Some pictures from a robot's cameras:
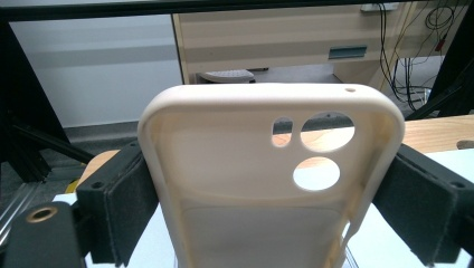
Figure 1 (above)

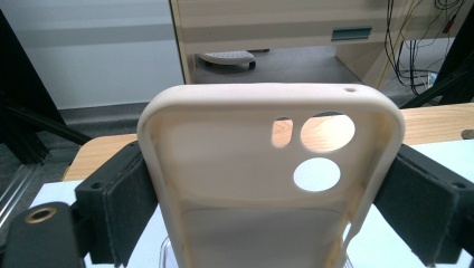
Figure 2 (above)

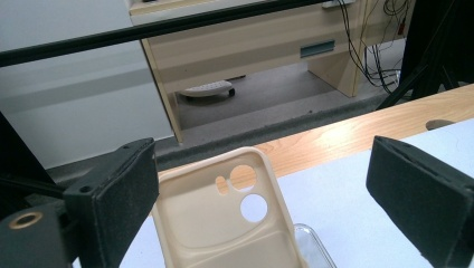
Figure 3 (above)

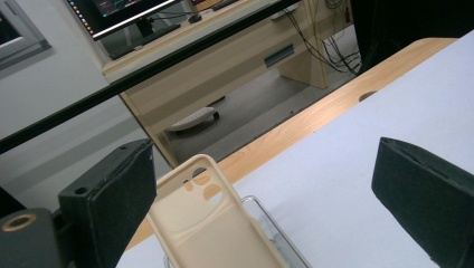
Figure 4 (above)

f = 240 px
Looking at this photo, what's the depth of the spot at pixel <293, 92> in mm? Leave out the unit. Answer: 1842
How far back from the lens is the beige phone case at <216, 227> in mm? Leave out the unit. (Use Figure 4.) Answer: 227
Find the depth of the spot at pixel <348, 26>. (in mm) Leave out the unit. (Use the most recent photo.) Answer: 1607
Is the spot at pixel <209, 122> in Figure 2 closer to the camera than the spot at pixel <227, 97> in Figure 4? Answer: yes
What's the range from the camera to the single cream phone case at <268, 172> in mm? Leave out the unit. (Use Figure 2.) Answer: 83
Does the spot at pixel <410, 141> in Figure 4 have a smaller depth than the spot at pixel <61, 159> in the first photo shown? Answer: yes
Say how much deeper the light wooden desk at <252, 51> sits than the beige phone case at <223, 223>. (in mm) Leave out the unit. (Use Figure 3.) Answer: 1131
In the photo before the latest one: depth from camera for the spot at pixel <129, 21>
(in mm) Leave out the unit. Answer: 1041
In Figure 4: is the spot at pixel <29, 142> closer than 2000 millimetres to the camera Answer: yes
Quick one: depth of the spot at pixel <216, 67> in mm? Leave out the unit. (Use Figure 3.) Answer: 1294
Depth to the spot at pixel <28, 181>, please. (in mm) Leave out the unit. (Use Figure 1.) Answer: 1159
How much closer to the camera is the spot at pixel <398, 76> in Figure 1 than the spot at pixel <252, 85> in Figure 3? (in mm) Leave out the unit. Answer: 447
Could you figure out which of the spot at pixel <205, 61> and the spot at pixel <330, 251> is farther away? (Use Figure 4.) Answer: spot at pixel <205, 61>
